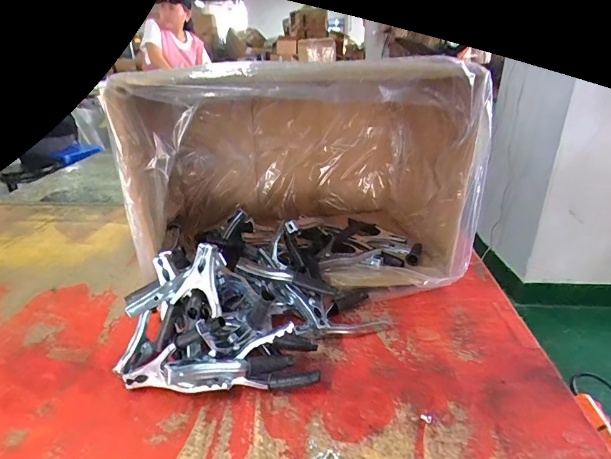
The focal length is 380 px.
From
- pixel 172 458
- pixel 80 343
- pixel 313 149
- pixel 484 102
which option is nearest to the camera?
pixel 172 458

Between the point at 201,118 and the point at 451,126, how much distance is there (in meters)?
0.475

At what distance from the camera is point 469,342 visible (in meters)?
0.534

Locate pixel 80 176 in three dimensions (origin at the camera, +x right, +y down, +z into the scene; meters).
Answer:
(-0.767, -0.182, 1.303)

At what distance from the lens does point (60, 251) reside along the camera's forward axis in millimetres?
800

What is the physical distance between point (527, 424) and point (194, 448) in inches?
14.16

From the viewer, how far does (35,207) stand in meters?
1.023

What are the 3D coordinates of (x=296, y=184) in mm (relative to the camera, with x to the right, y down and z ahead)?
(-21, -104, 895)

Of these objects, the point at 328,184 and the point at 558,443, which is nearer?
the point at 558,443

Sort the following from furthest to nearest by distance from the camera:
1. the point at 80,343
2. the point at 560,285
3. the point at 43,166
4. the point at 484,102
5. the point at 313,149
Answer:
the point at 43,166, the point at 560,285, the point at 313,149, the point at 80,343, the point at 484,102

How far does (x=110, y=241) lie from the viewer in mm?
836

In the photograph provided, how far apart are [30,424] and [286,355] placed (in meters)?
0.299

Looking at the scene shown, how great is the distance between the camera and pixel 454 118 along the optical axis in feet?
1.804

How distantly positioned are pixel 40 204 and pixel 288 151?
27.94 inches

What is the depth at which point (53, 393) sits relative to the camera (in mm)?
475

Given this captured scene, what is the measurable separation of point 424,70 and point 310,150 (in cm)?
40.4

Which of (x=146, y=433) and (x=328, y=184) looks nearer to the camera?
(x=146, y=433)

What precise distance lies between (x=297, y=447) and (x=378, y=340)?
0.195m

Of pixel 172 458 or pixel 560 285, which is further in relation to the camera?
pixel 560 285

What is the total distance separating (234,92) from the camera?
456 mm

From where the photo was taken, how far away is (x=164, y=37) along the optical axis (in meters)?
2.282

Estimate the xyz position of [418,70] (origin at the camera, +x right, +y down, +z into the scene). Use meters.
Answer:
(0.147, -0.207, 0.497)

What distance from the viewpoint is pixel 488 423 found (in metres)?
0.420
